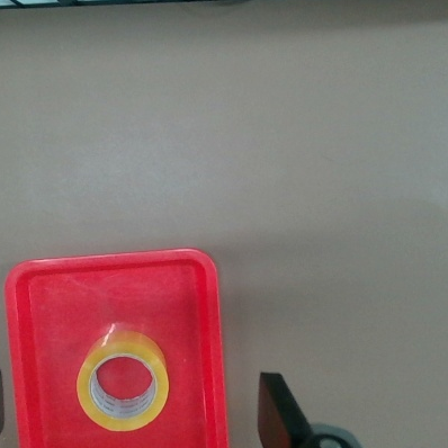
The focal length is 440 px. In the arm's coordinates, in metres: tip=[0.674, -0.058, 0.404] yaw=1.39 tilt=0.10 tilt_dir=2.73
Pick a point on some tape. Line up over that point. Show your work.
Tape: pixel (117, 414)
Spot straight below the gripper: (145, 266)
Offset right in the picture ≈ -0.037 m
Offset up in the picture ≈ -0.179 m
Picture right, in the arm's axes = (cos(yaw), sin(yaw)) = (cos(1.39), sin(1.39)) = (0.180, 0.984)
Picture up, in the arm's axes = (-sin(yaw), cos(yaw)) = (-0.984, 0.180)
Move = offset right × picture right + offset up × picture up = -0.037 × (0.180, 0.984) + (-0.179) × (-0.984, 0.180) = (0.169, -0.069) m
Goal = tip + move = (0.674, -0.058) + (0.169, -0.069) = (0.843, -0.127) m
Distance to move = √(0.169² + (-0.069)²) = 0.183 m
Lined up already (within 0.02 m)? 0.183 ≥ 0.02, so no
